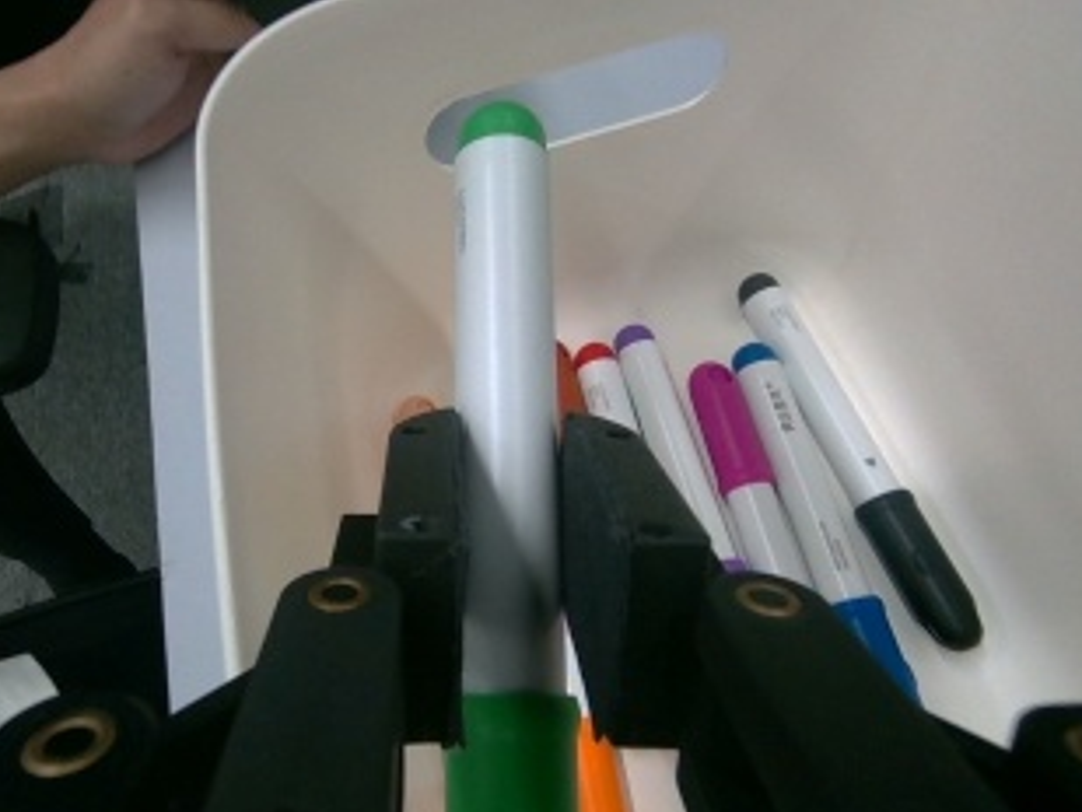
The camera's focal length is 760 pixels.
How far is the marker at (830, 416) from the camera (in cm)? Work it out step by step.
Real size ~ 13.1 cm
Endpoints: (748, 277), (966, 645)
Apparent size = sqrt((966 - 748)**2 + (645 - 277)**2) = 428 px
Depth = focal length * real size / apparent size = 760 * 13.1 / 428 = 23.3 cm
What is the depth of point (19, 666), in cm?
36.8
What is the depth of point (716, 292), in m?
0.272
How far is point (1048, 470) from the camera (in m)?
0.196
